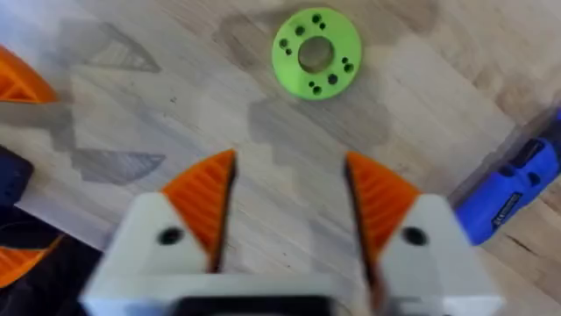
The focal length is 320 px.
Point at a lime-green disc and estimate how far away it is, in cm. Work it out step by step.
Location: (316, 22)
Edges: (272, 53), (361, 53)
Size in pixels = 361 − 272 = 89 px
Actual size ≈ 8.8 cm
Distance from the camera = focal length × actual size / size in pixels = 320 × 8.8 / 89 = 31.6 cm
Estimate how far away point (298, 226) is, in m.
0.413
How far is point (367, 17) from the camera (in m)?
0.321
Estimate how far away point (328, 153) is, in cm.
37.5
